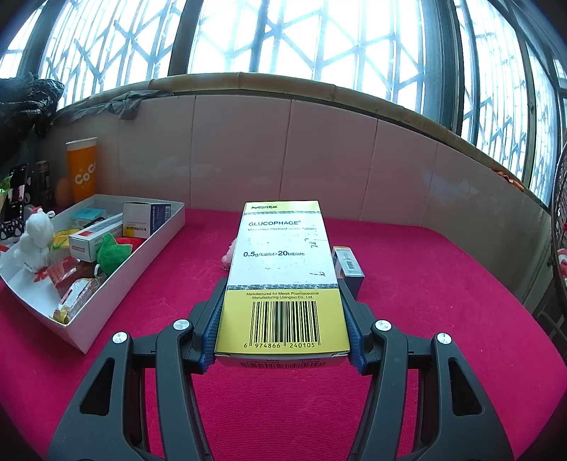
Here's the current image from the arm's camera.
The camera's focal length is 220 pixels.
Prompt: What's the camera depth reading for the spot at (405,294), in mm? Tell me briefly.
Response: Roughly 257 mm from the viewpoint.

Prompt: Does this frame include the yellow-and-white medicine box? Answer yes or no.
Response: Yes.

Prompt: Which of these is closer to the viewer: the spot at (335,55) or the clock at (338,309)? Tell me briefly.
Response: This photo doesn't show any clock.

Prompt: Could you tell me how far apart the spot at (334,344) and the small blue box at (347,266) really are, in mm? Tell me briefly.
Response: ~179 mm

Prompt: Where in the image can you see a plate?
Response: I don't see a plate.

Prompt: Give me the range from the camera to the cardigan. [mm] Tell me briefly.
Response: There isn't a cardigan in this view.

